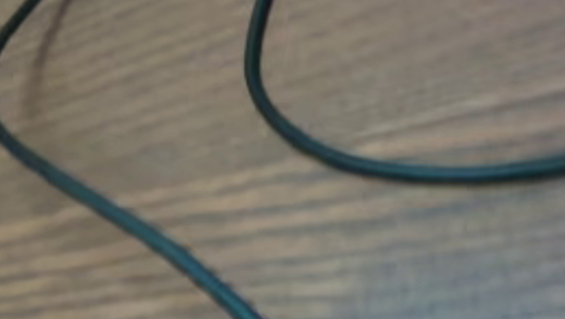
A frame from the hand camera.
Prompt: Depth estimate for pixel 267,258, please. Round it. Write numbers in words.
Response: Nineteen centimetres.

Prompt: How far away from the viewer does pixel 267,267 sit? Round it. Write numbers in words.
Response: Nineteen centimetres.

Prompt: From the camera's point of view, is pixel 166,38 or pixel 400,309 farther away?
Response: Pixel 166,38.

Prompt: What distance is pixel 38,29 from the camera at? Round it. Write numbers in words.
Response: Twenty-nine centimetres.

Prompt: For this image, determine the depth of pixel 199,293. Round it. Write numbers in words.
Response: Nineteen centimetres.

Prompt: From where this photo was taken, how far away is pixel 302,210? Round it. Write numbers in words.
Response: Twenty centimetres.

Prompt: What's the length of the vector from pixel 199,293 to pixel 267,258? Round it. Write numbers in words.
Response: Two centimetres.

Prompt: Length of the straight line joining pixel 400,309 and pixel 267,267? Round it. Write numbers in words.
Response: Four centimetres.

